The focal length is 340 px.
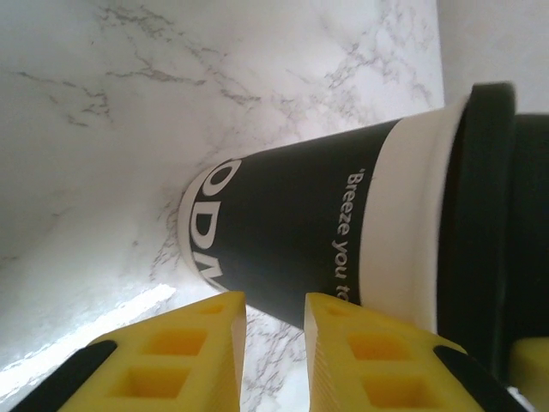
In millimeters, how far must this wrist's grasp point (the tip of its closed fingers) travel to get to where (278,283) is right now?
11

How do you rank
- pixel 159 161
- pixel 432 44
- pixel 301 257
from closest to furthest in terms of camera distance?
pixel 301 257
pixel 159 161
pixel 432 44

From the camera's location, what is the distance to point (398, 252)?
0.248 feet

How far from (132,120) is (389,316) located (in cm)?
11.5

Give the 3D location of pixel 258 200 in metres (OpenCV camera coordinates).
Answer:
(-0.005, -0.001, 0.112)

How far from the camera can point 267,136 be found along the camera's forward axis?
19.4cm

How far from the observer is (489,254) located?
64 mm

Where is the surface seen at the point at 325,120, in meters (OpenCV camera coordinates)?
(0.038, -0.061, 0.245)

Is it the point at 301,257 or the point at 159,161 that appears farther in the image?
the point at 159,161

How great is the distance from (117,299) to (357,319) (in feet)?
0.312

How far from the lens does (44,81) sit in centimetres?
10.8

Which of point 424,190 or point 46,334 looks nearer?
point 424,190

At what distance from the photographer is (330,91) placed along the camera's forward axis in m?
0.251

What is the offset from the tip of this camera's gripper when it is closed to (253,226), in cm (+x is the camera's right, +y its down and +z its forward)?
(-0.7, -2.3, 1.5)

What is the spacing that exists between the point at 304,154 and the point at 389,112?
0.265m

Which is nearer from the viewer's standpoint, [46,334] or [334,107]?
[46,334]

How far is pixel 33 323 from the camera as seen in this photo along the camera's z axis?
0.106 m

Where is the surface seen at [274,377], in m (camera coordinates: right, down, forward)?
(0.000, 0.103, 0.199)

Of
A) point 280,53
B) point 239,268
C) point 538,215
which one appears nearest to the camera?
point 538,215

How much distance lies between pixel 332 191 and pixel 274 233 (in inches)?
0.90

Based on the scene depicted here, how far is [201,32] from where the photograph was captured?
15.7 centimetres

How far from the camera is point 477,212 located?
6.5cm

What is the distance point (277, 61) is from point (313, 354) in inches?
6.81

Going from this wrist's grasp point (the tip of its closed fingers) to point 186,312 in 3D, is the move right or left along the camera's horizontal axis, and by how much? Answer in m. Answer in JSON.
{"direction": "left", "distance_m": 0.021}

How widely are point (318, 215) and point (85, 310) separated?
0.090 metres

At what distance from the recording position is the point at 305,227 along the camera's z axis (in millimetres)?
95

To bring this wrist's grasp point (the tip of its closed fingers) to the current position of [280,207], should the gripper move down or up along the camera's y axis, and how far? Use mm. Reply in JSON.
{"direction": "up", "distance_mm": 29}
